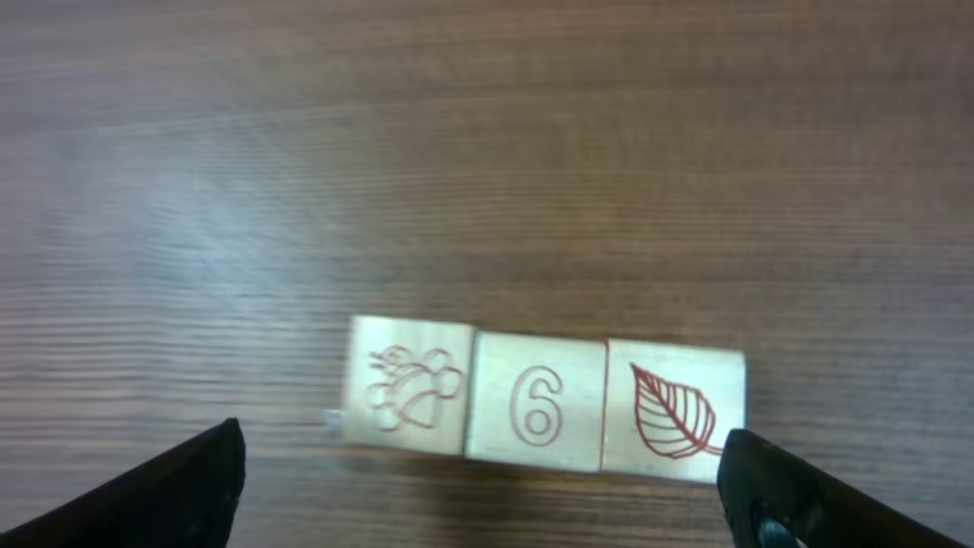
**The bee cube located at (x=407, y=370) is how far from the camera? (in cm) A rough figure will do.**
12 centimeters

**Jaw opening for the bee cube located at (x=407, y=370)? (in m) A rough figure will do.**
0.03 meters

